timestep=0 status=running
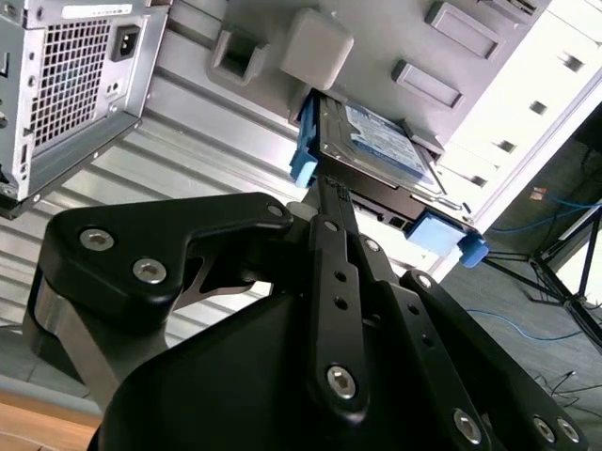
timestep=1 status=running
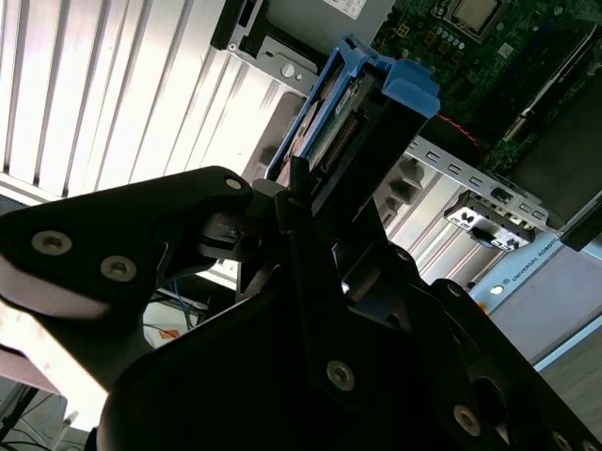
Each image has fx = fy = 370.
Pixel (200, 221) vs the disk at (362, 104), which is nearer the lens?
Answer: pixel (200, 221)
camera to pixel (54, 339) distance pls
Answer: 0.065 metres
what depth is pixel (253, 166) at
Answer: 0.482 metres
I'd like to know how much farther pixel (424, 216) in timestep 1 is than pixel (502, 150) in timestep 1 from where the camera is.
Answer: 0.071 metres
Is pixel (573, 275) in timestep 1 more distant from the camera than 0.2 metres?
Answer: yes
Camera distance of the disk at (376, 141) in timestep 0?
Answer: 0.246 metres
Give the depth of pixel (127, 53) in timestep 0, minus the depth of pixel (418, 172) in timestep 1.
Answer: -0.190 metres
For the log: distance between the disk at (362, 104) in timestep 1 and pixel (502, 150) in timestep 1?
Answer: 0.387 metres
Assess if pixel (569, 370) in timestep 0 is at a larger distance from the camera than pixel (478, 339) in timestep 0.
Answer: yes
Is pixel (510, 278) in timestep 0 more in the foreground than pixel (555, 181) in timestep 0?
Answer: no
